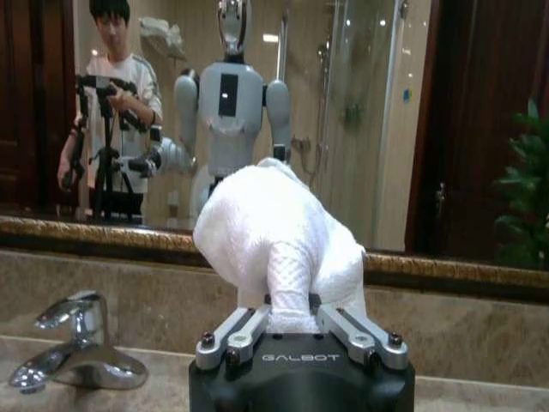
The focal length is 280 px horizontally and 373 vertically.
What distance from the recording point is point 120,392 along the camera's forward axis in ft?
1.36

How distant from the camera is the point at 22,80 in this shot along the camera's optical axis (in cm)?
163.3

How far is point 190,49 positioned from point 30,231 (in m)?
2.35

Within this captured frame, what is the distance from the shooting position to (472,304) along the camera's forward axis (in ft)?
1.60

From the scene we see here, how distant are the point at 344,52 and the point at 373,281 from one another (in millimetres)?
2023

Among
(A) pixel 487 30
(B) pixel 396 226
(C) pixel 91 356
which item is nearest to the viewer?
(C) pixel 91 356

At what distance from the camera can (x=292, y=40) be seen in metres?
2.35

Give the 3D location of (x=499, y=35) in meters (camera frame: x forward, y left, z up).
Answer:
(1.224, -0.952, 0.562)

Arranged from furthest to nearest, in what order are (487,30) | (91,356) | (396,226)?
1. (396,226)
2. (487,30)
3. (91,356)

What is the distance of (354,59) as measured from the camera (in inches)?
86.87

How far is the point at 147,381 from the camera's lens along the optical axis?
438 mm

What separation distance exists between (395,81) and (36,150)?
94.13 inches

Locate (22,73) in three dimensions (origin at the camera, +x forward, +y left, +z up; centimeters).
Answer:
(163.0, 154.9, 59.3)

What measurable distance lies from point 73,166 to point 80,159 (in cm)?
5.3

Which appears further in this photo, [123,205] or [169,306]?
[123,205]

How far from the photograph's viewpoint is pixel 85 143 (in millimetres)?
1521

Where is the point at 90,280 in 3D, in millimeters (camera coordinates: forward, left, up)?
(480, 338, -97)

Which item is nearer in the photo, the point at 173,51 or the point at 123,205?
the point at 123,205

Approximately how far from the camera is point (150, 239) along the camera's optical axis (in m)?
0.47

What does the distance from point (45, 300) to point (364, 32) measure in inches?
90.19

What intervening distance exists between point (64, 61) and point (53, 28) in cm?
14.4

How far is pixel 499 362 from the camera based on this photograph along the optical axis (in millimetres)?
492

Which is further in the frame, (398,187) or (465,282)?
(398,187)
